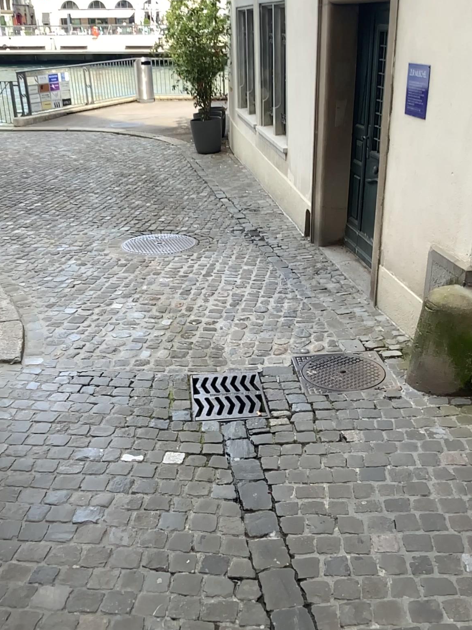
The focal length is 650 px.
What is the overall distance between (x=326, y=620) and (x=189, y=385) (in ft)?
5.65

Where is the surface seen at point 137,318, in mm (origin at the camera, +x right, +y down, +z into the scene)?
(-659, 21, 4361)

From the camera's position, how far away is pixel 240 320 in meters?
4.32

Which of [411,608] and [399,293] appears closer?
[411,608]

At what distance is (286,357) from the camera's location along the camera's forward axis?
12.5 ft

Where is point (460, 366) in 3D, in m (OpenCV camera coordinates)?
(1.11, 0.26, 3.18)

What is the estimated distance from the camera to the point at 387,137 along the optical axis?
3.96 meters

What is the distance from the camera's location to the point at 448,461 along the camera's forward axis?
2.65 m

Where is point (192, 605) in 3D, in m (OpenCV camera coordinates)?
(-0.14, 0.90, 2.00)

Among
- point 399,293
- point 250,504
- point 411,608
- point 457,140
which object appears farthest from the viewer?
point 399,293

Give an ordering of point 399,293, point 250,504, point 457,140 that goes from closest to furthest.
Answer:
point 250,504, point 457,140, point 399,293

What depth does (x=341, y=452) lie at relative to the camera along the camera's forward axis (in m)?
2.80

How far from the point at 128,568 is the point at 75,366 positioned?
1697 millimetres

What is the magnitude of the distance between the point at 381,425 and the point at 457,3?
203 centimetres

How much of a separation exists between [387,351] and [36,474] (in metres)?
2.11

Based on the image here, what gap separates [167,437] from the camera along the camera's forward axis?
2975 millimetres

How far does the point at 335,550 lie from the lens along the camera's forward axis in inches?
87.2

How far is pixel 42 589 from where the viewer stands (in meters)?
2.05

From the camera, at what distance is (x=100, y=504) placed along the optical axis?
2.49 m

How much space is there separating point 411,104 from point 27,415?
265 centimetres

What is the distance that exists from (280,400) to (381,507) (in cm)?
100

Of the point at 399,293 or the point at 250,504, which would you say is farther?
the point at 399,293
